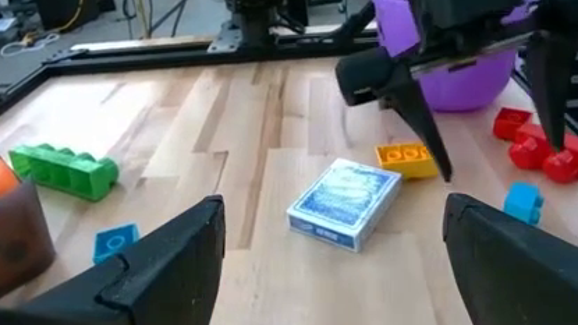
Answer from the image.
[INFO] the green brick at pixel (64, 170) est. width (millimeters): 41
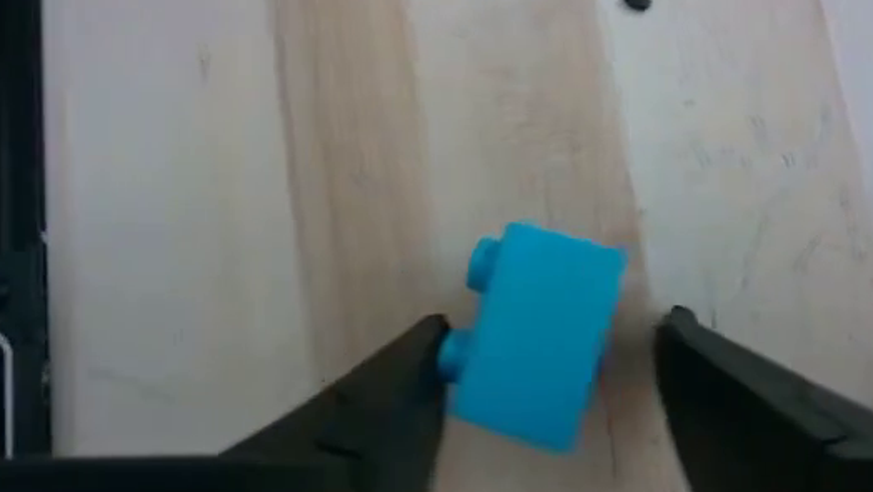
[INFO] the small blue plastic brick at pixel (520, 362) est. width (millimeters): 20
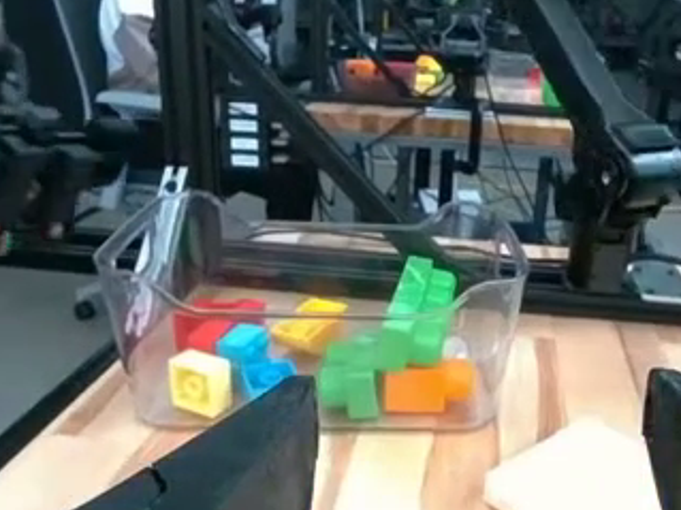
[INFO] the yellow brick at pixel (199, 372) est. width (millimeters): 36
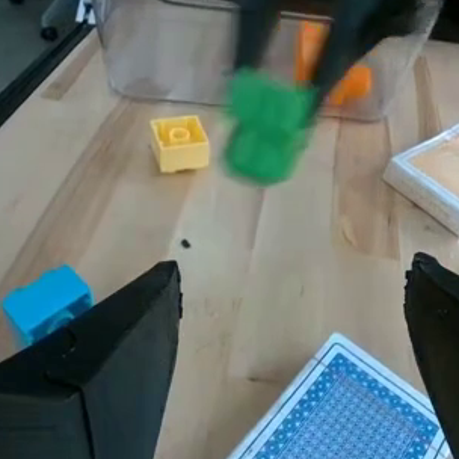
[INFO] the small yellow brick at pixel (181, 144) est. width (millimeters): 36
